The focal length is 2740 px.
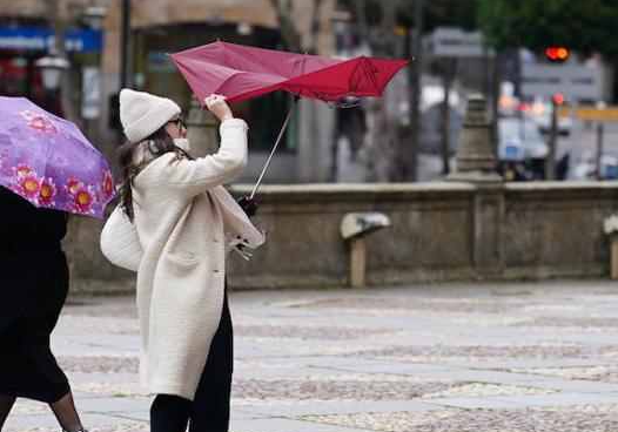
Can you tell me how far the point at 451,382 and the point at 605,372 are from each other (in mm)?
1317

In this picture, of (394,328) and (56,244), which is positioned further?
(394,328)

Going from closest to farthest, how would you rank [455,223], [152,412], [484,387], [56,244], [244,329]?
[152,412] → [56,244] → [484,387] → [244,329] → [455,223]

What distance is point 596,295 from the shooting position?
963 inches

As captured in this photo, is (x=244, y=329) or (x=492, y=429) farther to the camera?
(x=244, y=329)

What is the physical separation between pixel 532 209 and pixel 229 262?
12.5 feet

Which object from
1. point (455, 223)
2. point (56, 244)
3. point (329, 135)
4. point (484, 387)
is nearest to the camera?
point (56, 244)

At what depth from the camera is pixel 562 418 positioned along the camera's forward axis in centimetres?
1388

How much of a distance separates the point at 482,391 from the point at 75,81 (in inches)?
1941

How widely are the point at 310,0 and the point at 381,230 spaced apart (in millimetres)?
41869

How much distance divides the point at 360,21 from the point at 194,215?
51048mm

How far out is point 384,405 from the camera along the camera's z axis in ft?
46.9

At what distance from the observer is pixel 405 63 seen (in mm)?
10337

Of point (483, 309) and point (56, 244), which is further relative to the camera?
point (483, 309)

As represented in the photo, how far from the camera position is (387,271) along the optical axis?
983 inches

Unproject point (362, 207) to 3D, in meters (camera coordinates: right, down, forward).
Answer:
(0.48, -0.08, 24.48)

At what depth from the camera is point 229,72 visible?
34.1 ft

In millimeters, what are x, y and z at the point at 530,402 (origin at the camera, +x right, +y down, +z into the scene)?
(1184, 996, 14693)

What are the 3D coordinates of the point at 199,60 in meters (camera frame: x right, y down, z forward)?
(-0.42, -0.60, 10.52)

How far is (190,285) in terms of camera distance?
10288 mm

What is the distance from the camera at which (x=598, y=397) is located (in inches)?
593

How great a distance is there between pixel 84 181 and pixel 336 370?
4945 mm

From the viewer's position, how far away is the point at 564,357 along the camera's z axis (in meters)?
17.8
